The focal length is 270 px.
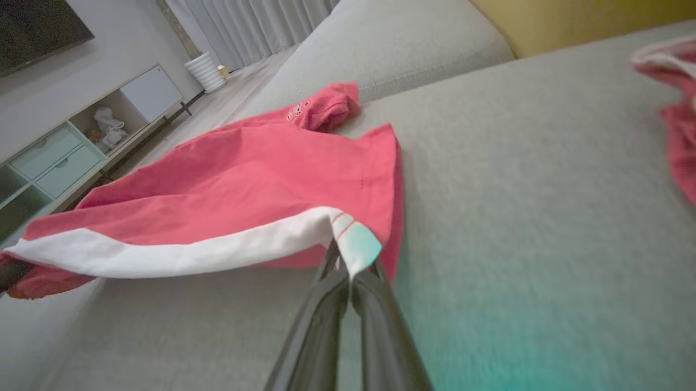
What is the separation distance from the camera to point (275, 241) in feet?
0.421

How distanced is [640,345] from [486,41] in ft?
1.595

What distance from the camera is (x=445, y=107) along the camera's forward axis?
22.7cm

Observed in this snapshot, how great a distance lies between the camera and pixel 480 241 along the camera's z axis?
126 millimetres

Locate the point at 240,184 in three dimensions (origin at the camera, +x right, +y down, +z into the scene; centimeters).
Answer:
(-8.0, -2.4, 19.9)

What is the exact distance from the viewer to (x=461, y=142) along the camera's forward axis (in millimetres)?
181

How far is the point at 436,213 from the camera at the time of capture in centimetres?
14.6

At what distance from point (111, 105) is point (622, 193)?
9.982 feet

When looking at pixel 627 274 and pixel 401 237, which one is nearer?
pixel 627 274

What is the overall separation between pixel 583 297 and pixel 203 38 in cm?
445.2

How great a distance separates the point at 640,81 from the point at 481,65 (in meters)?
0.288

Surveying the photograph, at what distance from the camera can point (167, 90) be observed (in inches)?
94.70

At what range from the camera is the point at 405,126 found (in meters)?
0.227

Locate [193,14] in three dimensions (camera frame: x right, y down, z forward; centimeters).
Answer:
(-195.6, -255.9, 327.1)

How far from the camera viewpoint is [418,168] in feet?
0.582

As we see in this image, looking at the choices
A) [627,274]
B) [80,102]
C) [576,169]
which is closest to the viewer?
[627,274]

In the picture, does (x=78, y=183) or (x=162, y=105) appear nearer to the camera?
(x=78, y=183)

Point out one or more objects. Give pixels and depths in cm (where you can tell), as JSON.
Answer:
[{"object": "white wall", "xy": [71, 71], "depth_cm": 198.7}, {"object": "dark screen", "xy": [38, 24]}, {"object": "low cabinet", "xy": [66, 152], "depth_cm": 167.1}]
